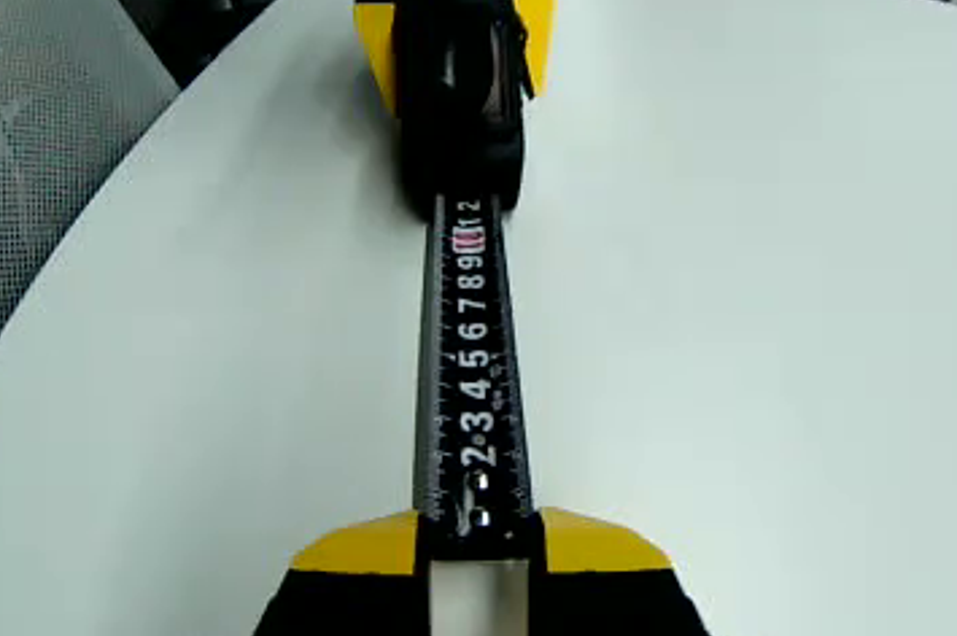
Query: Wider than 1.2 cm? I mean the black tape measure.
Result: yes
